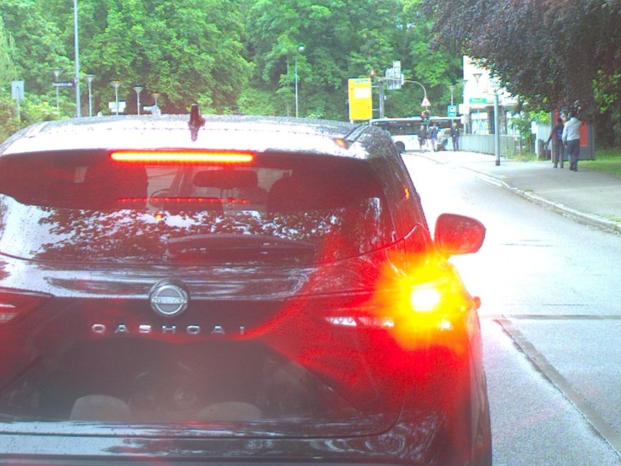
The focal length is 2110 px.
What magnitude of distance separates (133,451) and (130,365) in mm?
231

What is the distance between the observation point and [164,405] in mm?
5819

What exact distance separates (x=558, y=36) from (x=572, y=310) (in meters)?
36.2

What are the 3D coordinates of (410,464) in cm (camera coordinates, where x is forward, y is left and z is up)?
(578, -27, -63)

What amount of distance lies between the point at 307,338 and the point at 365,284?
217mm

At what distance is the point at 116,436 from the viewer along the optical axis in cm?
574

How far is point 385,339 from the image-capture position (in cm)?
579

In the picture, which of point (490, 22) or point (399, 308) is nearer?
point (399, 308)

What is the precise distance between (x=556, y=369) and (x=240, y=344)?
8.70 meters

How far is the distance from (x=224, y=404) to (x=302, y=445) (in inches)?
9.4

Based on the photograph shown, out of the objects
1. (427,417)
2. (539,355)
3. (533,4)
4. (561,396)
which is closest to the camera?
(427,417)

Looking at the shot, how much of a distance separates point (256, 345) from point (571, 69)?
53.4m

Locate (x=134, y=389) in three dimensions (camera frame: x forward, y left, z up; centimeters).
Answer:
(578, 48, -43)

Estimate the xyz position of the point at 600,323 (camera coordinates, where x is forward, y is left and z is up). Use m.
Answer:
(17.89, -2.46, -0.76)

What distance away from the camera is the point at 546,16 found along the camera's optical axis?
54991mm

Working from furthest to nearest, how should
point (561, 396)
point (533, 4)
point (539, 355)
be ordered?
point (533, 4), point (539, 355), point (561, 396)

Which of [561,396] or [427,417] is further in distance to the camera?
[561,396]

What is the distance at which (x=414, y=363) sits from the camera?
579cm

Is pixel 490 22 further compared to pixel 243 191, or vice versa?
pixel 490 22

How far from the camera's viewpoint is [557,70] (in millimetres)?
59995

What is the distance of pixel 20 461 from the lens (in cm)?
573

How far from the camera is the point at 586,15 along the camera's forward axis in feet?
177

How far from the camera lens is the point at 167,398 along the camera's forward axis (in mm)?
5805
